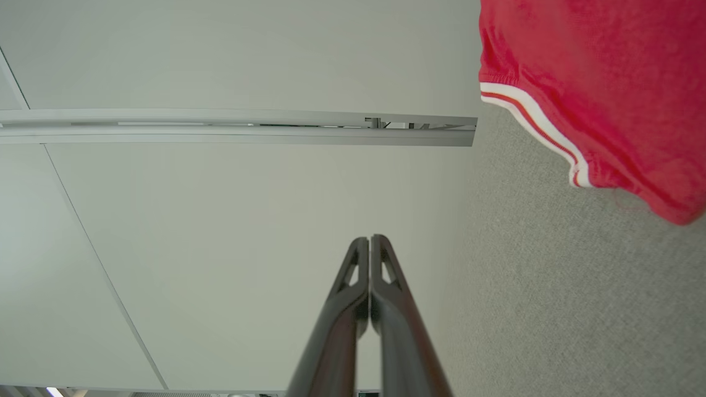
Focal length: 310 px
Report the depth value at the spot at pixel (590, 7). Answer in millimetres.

about 116 millimetres

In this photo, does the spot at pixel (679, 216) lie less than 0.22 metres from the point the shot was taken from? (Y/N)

Y

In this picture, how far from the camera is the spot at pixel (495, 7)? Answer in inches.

about 7.4 inches

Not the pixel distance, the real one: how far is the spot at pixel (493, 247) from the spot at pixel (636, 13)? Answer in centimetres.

about 24.6 centimetres

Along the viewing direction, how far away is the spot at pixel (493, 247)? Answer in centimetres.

about 31.2 centimetres

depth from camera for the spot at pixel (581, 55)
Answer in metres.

about 0.128 metres

